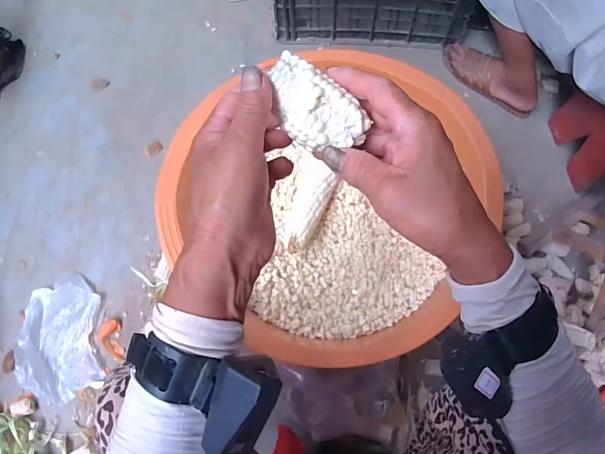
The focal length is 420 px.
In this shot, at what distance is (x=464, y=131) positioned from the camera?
0.595m

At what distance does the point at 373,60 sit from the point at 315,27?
0.959ft

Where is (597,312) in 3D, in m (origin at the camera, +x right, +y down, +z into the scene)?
(0.546, 0.147, 0.612)

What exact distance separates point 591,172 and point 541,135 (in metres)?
0.147

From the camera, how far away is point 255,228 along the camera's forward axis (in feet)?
0.797

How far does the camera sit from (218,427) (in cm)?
22.3

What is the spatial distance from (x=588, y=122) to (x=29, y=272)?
1212mm

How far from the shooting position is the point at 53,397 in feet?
2.222

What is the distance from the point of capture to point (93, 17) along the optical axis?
930 mm

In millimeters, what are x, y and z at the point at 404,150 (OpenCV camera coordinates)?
(60, -45, 237)

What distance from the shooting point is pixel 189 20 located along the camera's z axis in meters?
0.925

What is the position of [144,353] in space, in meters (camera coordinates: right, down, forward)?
(-0.097, 0.077, 0.232)

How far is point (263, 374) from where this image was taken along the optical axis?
21.8 centimetres

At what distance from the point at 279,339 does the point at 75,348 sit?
441mm

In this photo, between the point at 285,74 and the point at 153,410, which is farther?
the point at 285,74

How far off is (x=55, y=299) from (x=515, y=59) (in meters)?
1.064

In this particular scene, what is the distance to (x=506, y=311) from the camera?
0.239 meters

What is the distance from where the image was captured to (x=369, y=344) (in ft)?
1.997

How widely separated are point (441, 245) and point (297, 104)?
0.399 feet
